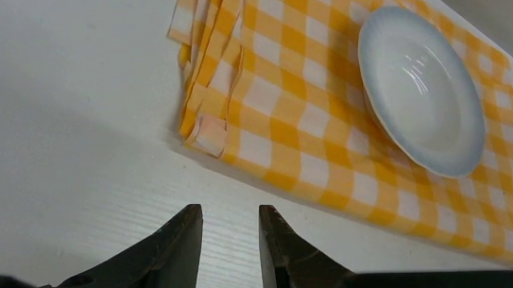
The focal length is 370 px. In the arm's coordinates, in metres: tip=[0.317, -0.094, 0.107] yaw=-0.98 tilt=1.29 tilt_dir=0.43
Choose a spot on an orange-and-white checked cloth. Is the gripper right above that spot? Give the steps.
Orange-and-white checked cloth: pixel (271, 13)
Spot straight below the gripper: (166, 248)
Gap right in the picture ≈ 0.071 m
Gap up in the picture ≈ 0.203 m
Picture right, in the arm's axes = (cos(yaw), sin(yaw)) = (cos(-0.98), sin(-0.98)) = (0.557, -0.830)
Picture up, in the arm's axes = (-sin(yaw), cos(yaw)) = (0.830, 0.557)
Move = gap right × picture right + gap up × picture up = 0.071 × (0.557, -0.830) + 0.203 × (0.830, 0.557) = (0.208, 0.054) m
Goal = tip + move = (0.317, -0.094) + (0.208, 0.054) = (0.525, -0.040) m
Distance to move = √(0.208² + 0.054²) = 0.215 m
Lined up (within 0.02 m)? 0.215 ≥ 0.02, so no
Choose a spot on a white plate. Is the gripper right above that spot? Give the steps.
White plate: pixel (420, 92)
Spot straight below the gripper: (166, 248)
Gap right in the picture ≈ 0.256 m
Gap up in the picture ≈ 0.179 m
Picture right, in the arm's axes = (cos(yaw), sin(yaw)) = (cos(-0.98), sin(-0.98)) = (0.557, -0.830)
Picture up, in the arm's axes = (-sin(yaw), cos(yaw)) = (0.830, 0.557)
Move = gap right × picture right + gap up × picture up = 0.256 × (0.557, -0.830) + 0.179 × (0.830, 0.557) = (0.291, -0.113) m
Goal = tip + move = (0.317, -0.094) + (0.291, -0.113) = (0.608, -0.207) m
Distance to move = √(0.291² + (-0.113)²) = 0.312 m
Lined up (within 0.02 m)? 0.312 ≥ 0.02, so no
